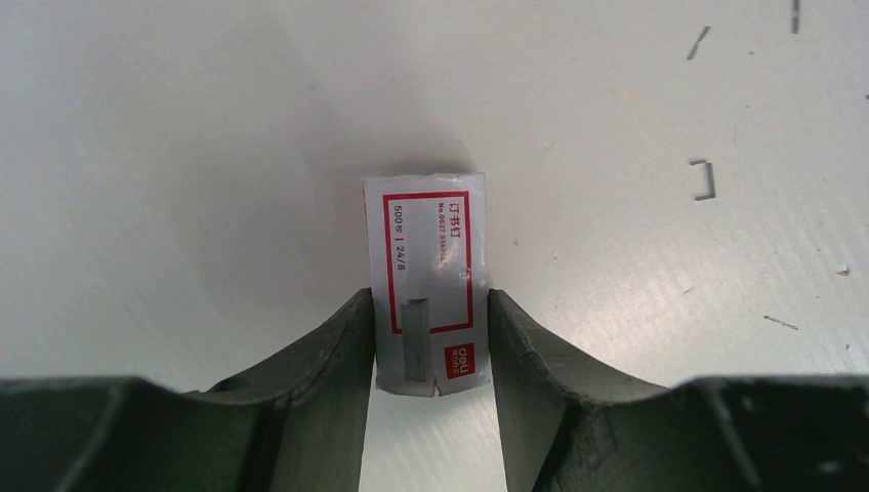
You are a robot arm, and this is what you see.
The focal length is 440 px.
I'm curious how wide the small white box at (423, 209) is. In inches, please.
Maybe 1.4 in.
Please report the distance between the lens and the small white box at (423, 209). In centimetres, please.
It's about 13.0 cm away.
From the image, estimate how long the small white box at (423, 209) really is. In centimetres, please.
Best guess, 6.6 cm.
